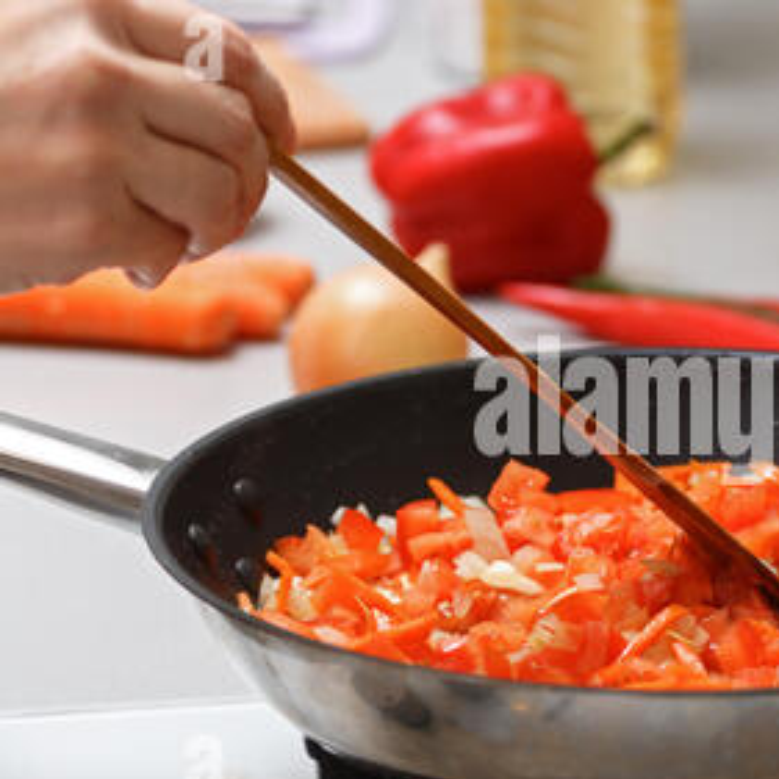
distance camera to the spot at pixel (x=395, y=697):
0.705 m
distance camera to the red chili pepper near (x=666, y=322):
1.157 m
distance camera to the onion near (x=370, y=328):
1.078 m
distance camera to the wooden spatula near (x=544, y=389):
0.778 m
